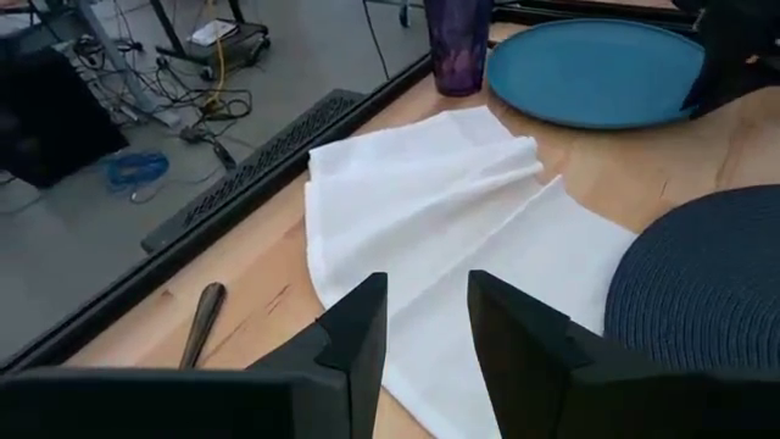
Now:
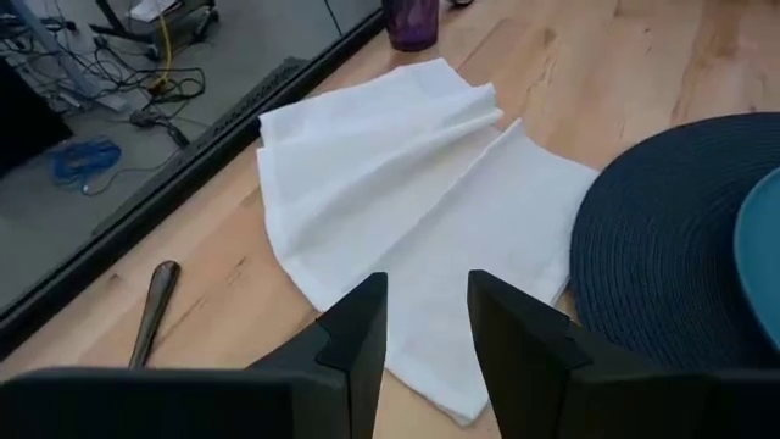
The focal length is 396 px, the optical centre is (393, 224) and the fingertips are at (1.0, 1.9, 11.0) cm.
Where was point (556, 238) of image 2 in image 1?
[591, 298]
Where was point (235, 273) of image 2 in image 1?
[276, 302]
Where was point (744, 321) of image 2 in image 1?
out of view
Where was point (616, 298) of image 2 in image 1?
[649, 352]
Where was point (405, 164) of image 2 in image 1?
[444, 209]
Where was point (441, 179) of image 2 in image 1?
[479, 228]
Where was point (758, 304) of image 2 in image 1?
out of view
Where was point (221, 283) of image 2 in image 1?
[262, 310]
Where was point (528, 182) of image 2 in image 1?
[565, 238]
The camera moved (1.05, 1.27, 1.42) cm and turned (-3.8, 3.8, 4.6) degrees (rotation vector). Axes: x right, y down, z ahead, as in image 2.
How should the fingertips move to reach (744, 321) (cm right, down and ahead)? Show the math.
In image 1: out of view, so can't triangulate
Estimated depth ≈ 23.3 cm
Right of the camera ≈ 20.9 cm
Down from the camera ≈ 5.8 cm
Offset = (right, down, depth) - fingertips = (20.9, 5.8, 23.3) - (1.0, 1.9, 11.0) = (19.9, 3.9, 12.3) cm
Would the fingertips close on that exact spot? no
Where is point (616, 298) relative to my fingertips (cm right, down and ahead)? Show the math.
In image 1: (649, 352)
Lens distortion: small
Without the rotation = (649, 352) rotated by (3.8, -3.8, -4.6) degrees = (617, 301)
Parallax in y = 301 - 298 = 3 px, too small to triangulate
Estimated depth ≈ 25.3 cm
Right of the camera ≈ 14.4 cm
Down from the camera ≈ 4.8 cm
Offset = (right, down, depth) - fingertips = (14.4, 4.8, 25.3) - (1.0, 1.9, 11.0) = (13.4, 2.9, 14.3) cm
Would the fingertips close on that exact spot? no
